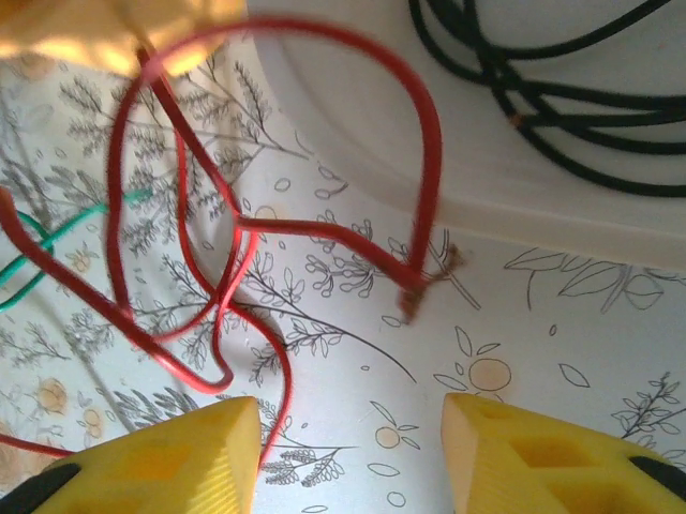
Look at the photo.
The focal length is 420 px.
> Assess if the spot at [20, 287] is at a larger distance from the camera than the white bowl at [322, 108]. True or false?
true
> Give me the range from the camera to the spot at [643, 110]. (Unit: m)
0.111 m
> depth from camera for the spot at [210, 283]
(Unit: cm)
16.4 cm
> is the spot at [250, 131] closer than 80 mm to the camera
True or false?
false
